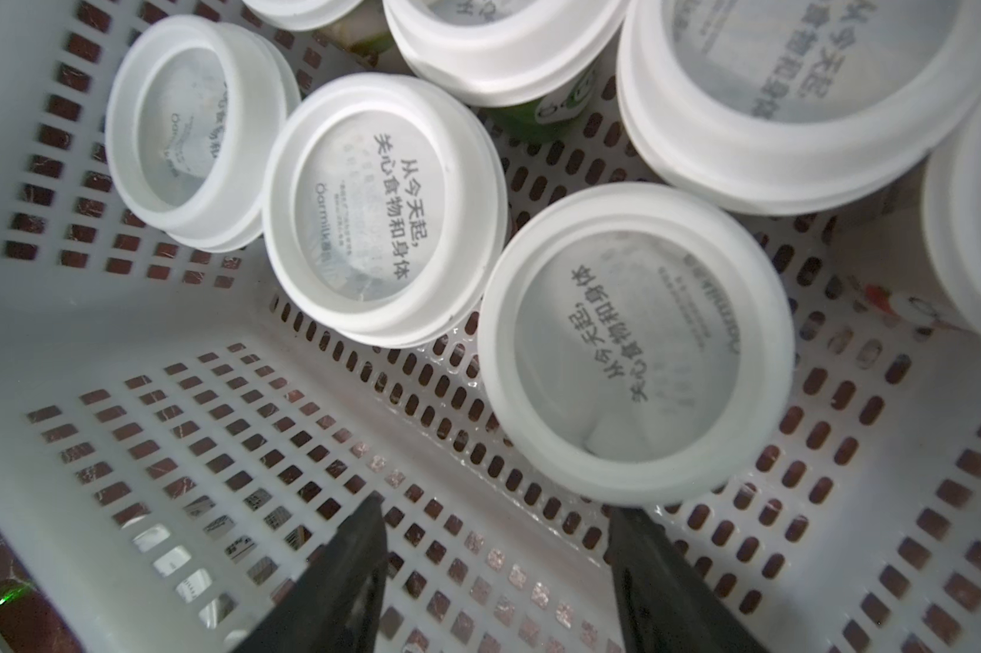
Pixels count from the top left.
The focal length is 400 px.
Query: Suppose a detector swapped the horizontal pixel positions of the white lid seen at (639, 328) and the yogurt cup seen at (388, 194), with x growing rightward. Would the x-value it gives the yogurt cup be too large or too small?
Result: too large
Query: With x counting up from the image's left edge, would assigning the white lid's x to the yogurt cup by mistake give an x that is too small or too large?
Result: too large
